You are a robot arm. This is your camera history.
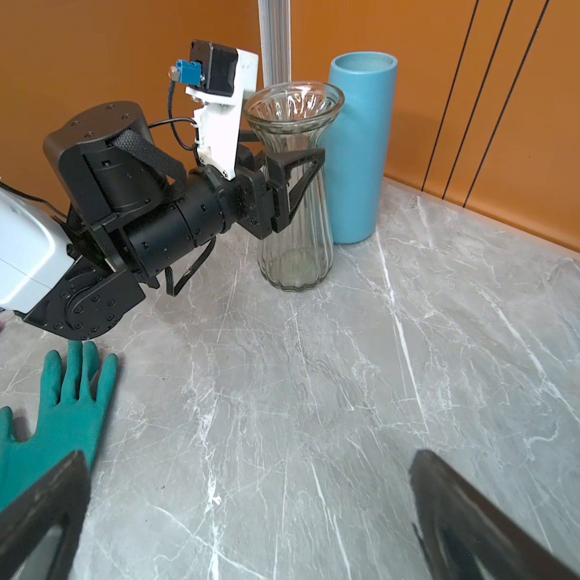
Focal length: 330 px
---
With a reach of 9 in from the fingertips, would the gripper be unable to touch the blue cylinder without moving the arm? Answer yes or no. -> Yes.
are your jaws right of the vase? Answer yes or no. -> No.
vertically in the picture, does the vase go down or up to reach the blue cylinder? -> up
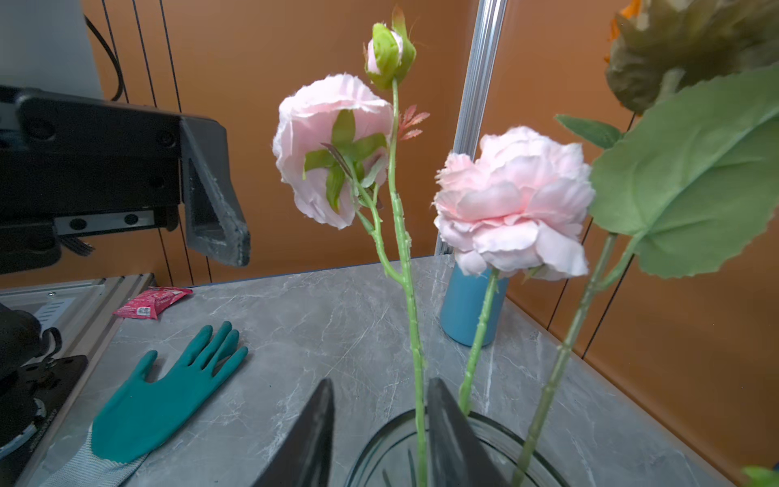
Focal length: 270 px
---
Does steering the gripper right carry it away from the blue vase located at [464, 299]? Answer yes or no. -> No.
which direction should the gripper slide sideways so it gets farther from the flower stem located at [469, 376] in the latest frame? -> left
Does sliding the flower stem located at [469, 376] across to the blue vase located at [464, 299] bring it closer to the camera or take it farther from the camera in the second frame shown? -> farther
